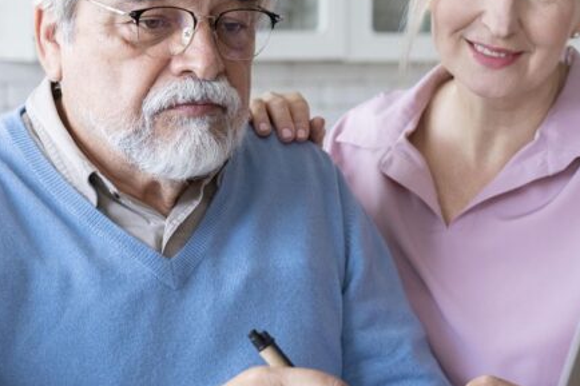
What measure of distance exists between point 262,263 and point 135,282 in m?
0.18

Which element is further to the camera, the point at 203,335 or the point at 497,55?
the point at 497,55

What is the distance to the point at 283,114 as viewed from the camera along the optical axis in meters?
2.24

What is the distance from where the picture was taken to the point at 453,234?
2338mm

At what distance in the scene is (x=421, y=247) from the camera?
235cm

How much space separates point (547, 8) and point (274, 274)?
0.62 m

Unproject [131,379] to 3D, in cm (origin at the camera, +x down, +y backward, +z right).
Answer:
(22, -189, -19)

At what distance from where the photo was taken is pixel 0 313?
185cm

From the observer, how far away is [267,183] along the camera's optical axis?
2118 mm

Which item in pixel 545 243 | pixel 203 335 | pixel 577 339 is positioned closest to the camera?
pixel 577 339

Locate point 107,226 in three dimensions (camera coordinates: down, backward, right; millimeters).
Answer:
(40, -1919, -219)

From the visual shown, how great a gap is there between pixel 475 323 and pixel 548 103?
38cm

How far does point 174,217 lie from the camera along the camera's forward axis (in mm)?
2008

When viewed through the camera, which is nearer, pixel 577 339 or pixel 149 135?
pixel 577 339

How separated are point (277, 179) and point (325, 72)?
2.62 meters

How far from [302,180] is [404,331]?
9.6 inches

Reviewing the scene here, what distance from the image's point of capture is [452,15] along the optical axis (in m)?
2.35

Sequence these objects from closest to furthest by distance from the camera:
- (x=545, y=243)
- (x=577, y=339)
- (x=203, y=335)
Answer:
1. (x=577, y=339)
2. (x=203, y=335)
3. (x=545, y=243)

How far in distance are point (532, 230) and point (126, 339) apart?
70 cm

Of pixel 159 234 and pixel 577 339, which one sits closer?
pixel 577 339

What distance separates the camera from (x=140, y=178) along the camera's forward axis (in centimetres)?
203

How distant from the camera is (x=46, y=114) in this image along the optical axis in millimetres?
2022

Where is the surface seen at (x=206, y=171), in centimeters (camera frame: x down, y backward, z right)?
(-3, -198, -10)
